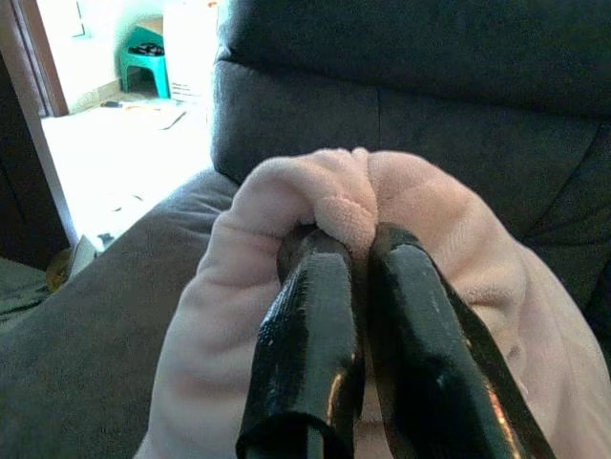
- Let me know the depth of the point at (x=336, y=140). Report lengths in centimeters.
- about 56.5 centimeters
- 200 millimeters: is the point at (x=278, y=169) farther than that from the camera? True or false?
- false
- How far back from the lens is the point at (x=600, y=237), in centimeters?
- about 58.4 centimeters
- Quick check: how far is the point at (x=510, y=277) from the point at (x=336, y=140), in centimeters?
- about 47.5 centimeters
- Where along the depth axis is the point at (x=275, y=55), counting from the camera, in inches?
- about 22.4 inches
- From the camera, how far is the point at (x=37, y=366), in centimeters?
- about 32.6 centimeters
